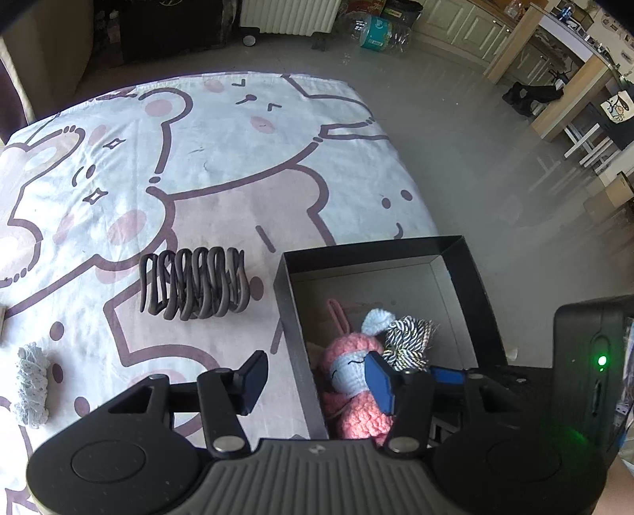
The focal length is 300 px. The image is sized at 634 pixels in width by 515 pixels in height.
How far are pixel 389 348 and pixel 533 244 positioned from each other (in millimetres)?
799

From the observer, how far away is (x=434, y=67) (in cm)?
109.5

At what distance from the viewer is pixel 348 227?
342 mm

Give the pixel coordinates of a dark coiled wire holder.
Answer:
[194, 285]

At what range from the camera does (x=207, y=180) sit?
321mm

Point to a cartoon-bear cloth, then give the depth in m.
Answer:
(198, 159), 0.330 m

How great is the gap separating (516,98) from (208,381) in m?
2.054

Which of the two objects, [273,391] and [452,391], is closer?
[452,391]

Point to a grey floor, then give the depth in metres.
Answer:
(476, 159), 0.807 metres

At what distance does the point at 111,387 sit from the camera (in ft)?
0.716

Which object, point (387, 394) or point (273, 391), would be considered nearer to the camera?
point (387, 394)

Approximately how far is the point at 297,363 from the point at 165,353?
0.407 feet

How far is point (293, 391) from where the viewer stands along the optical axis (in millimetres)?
263

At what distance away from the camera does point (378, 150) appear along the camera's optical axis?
0.415m

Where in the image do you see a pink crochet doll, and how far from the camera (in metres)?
(349, 380), 0.235 metres

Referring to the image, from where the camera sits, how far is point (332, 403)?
0.754 feet

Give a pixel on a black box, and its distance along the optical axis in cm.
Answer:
(289,301), 22.9 cm

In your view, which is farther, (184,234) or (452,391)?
(184,234)

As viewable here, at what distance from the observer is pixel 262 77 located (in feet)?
1.360

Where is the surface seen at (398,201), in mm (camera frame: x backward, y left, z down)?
(-384, -113, -122)

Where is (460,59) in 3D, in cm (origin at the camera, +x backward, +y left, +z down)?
(-134.2, -95.9, -153.2)

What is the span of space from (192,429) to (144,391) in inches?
7.13
